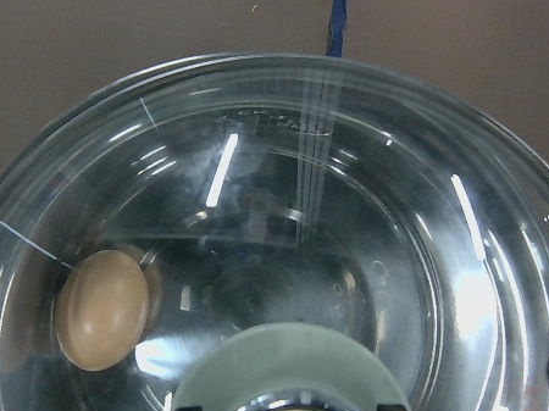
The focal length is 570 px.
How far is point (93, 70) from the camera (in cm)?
33.8
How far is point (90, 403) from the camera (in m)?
0.294
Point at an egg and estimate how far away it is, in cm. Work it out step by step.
Location: (101, 306)
Edge pixels: (69, 359), (136, 260)
Size in the image = sqrt((136 - 69)^2 + (359 - 260)^2) = 120 px
Actual size ≈ 5.5 cm
Depth = focal length * actual size / size in the image = 570 * 5.5 / 120 = 26.1 cm
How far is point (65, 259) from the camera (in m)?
0.259
